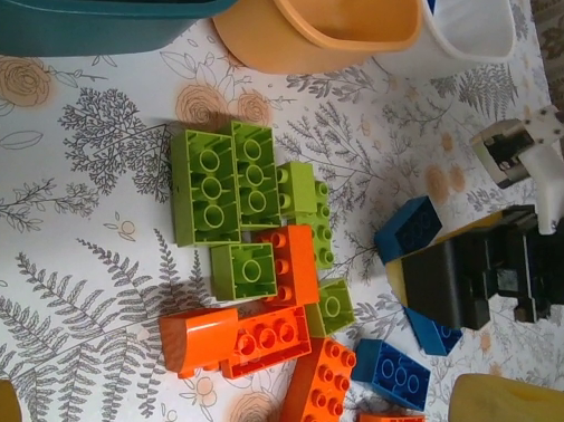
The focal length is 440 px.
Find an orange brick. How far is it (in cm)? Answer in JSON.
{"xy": [313, 409], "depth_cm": 26.6}
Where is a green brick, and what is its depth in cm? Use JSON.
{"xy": [242, 267], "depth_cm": 24.8}
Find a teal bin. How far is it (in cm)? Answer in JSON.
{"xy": [17, 12], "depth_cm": 16.1}
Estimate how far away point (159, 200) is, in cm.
24.9
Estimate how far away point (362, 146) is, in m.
0.360
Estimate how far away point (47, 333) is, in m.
0.206
